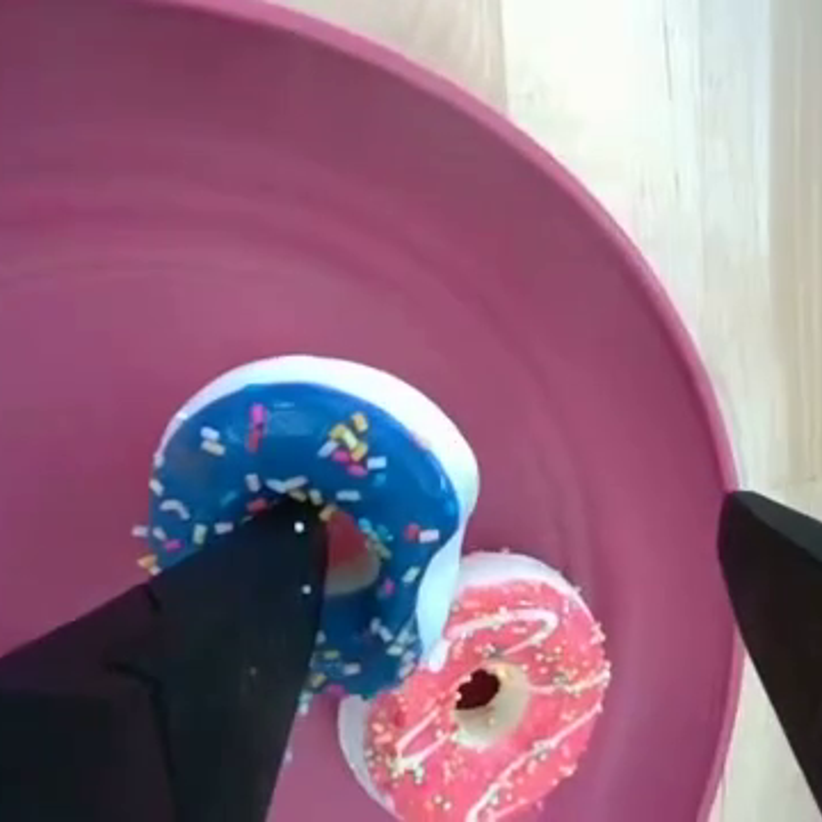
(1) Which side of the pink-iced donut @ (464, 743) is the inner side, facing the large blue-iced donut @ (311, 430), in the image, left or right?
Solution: Left.
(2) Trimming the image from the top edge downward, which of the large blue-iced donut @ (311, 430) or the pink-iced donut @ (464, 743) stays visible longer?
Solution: The pink-iced donut.
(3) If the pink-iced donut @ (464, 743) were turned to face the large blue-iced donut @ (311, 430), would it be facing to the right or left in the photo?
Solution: Left.
